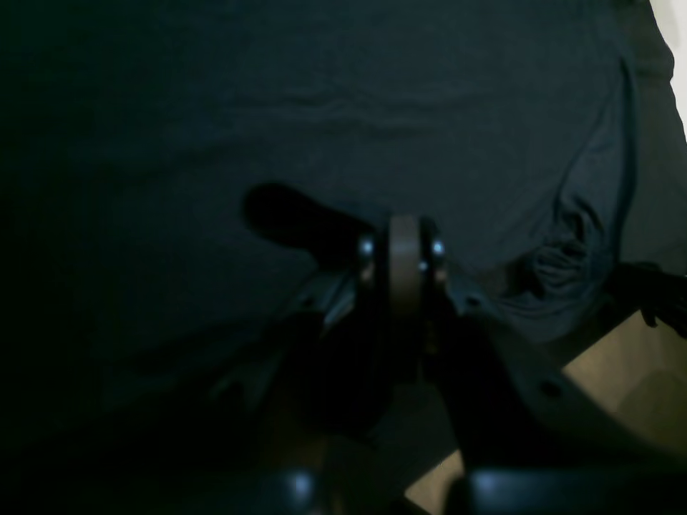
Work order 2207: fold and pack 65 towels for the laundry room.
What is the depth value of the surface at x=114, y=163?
20.9 centimeters.
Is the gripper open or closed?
It's too dark and blurry to tell whether the gripper is open or closed.
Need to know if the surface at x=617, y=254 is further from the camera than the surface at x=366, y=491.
Yes.
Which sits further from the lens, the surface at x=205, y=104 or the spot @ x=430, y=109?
The spot @ x=430, y=109.
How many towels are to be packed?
The work order calls for 65 towels.
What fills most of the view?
Most of the view is filled by a dark, wrinkled cloth.
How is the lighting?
The photo is very dark, with only a few brighter patches near the right and bottom edges.
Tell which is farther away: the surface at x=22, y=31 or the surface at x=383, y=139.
The surface at x=383, y=139.
